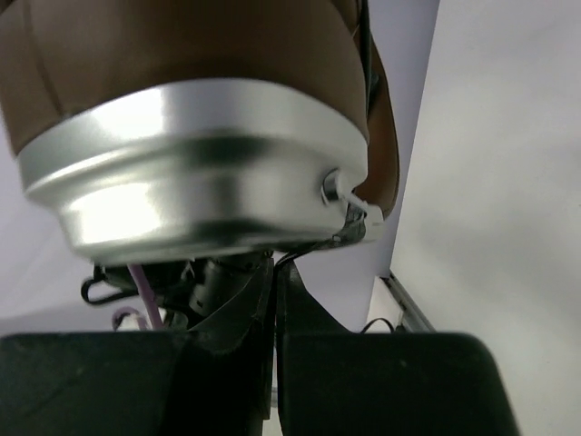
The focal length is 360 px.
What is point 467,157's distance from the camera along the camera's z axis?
41.7cm

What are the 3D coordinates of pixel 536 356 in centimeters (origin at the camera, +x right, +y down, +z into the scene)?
(18.5, 10.3, 27.0)

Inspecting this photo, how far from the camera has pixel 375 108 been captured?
21.2cm

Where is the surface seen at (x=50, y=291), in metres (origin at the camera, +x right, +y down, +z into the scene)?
(-0.445, 0.130, 0.653)

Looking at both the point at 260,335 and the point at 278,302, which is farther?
the point at 278,302

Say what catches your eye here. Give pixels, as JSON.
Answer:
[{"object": "silver ear cup", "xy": [200, 182]}, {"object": "black cable", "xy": [286, 259]}]

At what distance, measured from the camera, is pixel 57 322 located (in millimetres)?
667

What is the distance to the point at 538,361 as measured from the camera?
0.873ft

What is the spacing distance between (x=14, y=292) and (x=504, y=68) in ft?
2.74

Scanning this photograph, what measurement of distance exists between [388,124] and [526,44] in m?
0.22

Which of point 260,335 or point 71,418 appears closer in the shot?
point 71,418

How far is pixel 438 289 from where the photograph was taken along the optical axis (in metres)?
0.46

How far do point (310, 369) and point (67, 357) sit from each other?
0.071ft

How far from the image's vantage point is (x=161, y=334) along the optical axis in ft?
0.11

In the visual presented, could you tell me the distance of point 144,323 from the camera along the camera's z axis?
439 millimetres

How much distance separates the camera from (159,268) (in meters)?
0.25

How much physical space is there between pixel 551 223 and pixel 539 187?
0.111ft

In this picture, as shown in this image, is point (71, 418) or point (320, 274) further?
point (320, 274)
